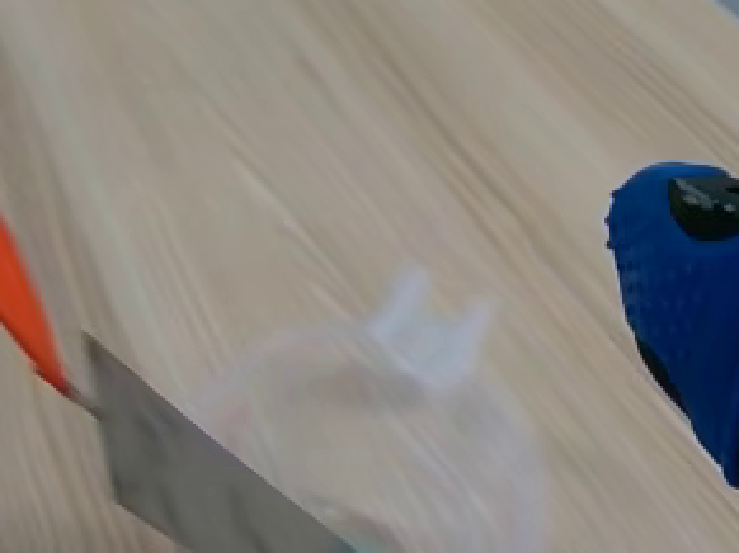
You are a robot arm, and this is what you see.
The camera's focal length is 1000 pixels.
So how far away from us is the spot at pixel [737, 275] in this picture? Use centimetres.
9.5 cm
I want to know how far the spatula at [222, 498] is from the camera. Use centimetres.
25.0 cm
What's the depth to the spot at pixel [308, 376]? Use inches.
14.8 in
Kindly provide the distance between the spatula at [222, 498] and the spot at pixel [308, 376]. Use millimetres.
128 mm
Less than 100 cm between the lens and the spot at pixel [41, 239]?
yes
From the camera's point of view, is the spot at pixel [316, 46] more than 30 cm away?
yes
